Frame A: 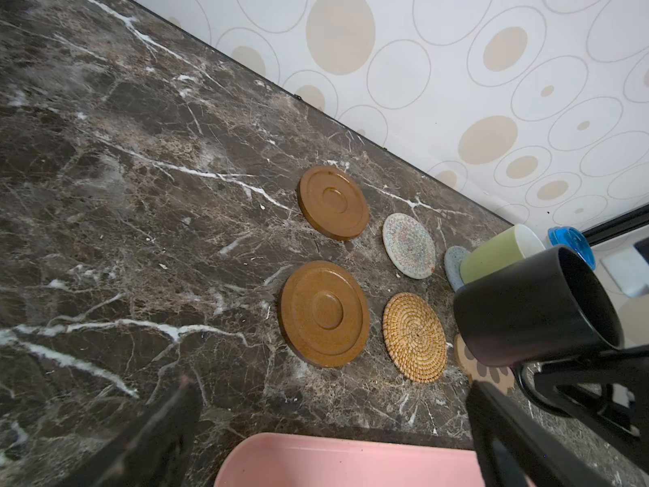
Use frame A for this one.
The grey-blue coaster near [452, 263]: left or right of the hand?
right
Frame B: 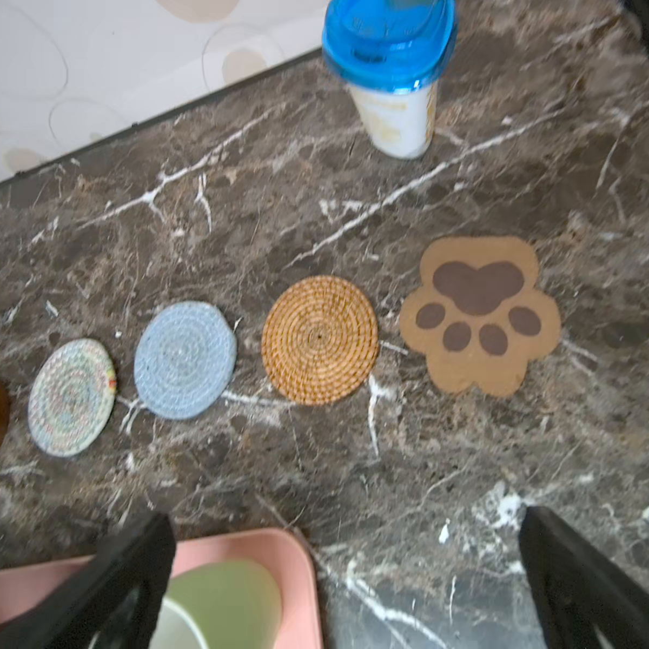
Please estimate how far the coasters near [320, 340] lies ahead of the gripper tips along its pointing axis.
0.213 meters
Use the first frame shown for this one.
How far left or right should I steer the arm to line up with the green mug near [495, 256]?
right by 0.240 meters
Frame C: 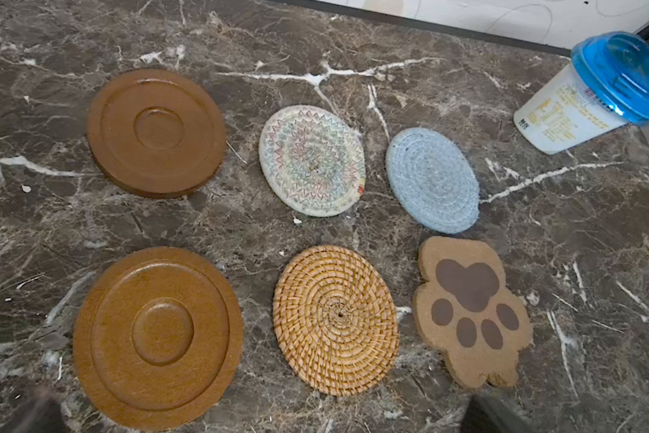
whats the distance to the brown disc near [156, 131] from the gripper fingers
0.272 meters
